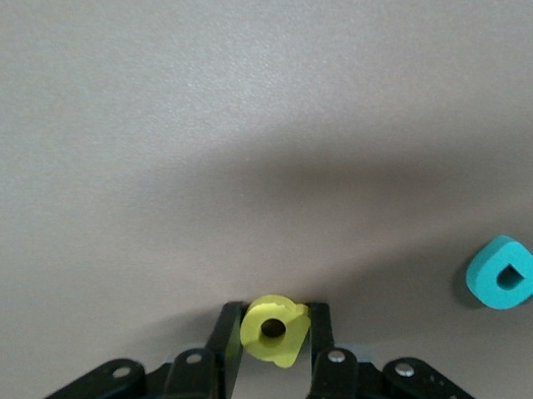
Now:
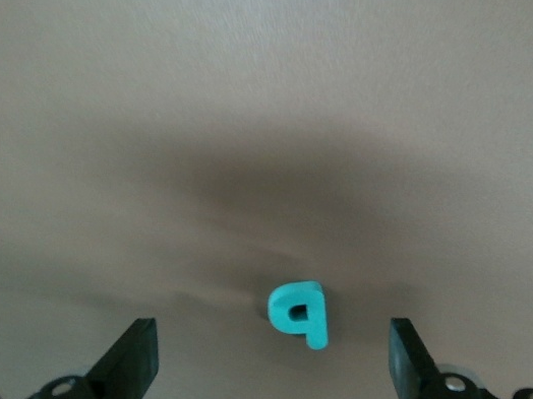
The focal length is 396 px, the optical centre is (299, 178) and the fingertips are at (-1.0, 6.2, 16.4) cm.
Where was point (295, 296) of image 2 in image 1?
[493, 261]
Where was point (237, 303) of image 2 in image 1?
[433, 305]
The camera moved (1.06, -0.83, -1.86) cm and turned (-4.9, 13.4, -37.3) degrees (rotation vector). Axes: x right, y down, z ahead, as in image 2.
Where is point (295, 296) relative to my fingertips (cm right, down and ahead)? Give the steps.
Same point in image 1: (493, 261)
Lens distortion: small
Corrected for the turn = (493, 261) rotated by (4.9, -13.4, 37.3) degrees = (321, 288)
Disparity in x = 321 - 295 = 26 px
Pixels from centre = 321 - 299 = 22 px
Depth = (focal length * move right - pixels from centre * move ahead) / disparity = (396 * 1.06 - 22 * (-1.86)) / 26 = (419.76 - (-40.92)) / 26 = 460.68 / 26 = 17.7 cm
Right of the camera = (x - centre x) * depth / focal length = (295 - 299) * 17.7 / 396 = -0.2 cm
Down from the camera = (y - centre y) * depth / focal length = (296 - 178) * 17.7 / 396 = 5.3 cm
Offset = (right, down, depth) - fingertips = (-0.2, 5.3, 17.7) - (-1.0, 6.2, 16.4) = (0.8, -0.9, 1.3) cm
Between the fingers? maybe
